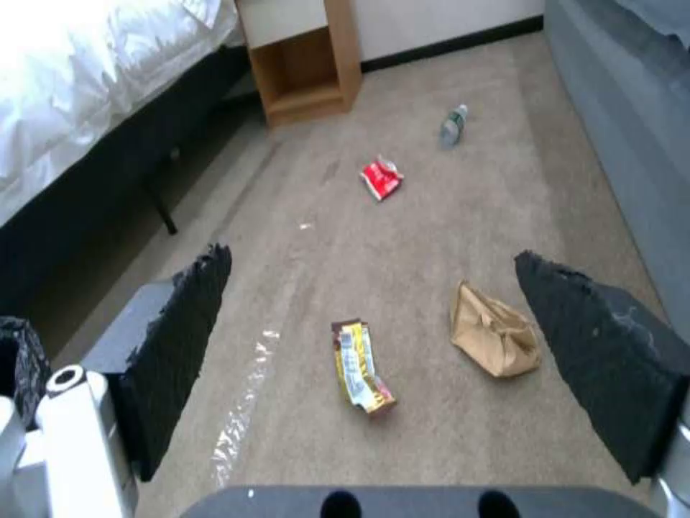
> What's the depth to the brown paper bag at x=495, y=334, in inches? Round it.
It's 23 in away.
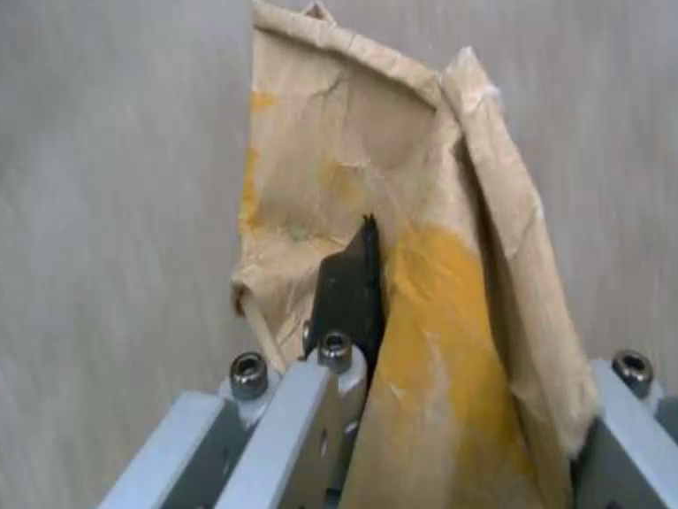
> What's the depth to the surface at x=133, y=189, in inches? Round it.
It's 11 in away.
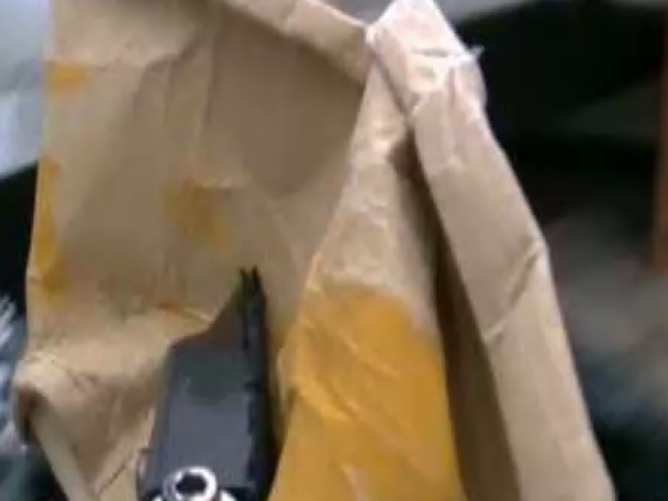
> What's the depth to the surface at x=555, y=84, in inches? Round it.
It's 43 in away.
